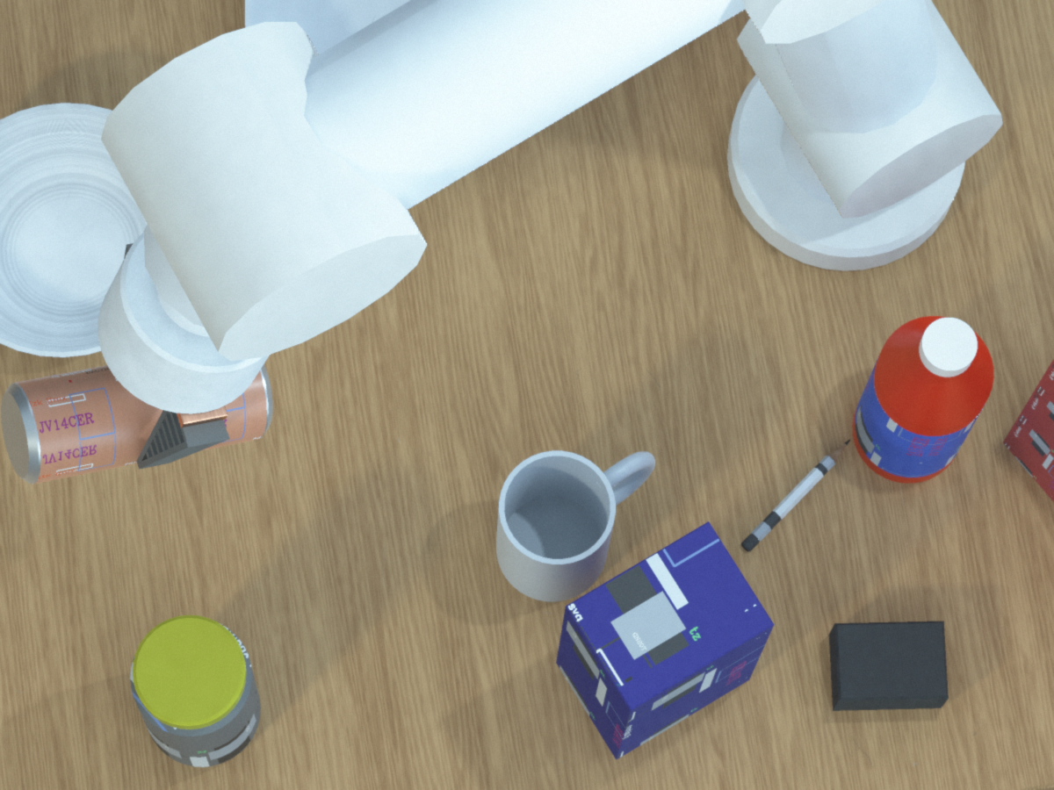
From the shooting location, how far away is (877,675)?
208.0 centimetres

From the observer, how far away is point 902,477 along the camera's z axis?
2.135 metres

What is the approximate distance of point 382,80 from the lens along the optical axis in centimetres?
162.7

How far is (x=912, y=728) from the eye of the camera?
210.8cm

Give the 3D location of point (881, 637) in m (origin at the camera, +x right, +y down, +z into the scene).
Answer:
(0.203, 0.139, 2.086)

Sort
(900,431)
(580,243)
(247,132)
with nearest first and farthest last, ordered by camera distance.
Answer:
(247,132)
(900,431)
(580,243)

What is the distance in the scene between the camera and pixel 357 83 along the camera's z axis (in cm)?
162.8

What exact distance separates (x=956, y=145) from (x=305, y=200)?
1.821 feet

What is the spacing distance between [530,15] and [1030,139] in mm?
653

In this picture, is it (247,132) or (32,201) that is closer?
(247,132)

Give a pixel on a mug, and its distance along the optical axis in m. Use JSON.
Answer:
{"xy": [561, 520], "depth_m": 2.131}

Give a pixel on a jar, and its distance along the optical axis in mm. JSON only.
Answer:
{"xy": [196, 691], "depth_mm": 1973}

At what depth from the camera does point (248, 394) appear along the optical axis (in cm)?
190.0

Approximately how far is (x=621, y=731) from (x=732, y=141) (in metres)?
0.375

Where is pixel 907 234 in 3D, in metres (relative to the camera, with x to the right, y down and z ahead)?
(0.225, -0.095, 2.150)

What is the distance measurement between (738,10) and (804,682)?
573mm

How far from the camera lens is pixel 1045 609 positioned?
2.128m

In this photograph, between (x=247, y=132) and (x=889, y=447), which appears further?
(x=889, y=447)

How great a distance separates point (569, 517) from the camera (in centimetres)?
213.2
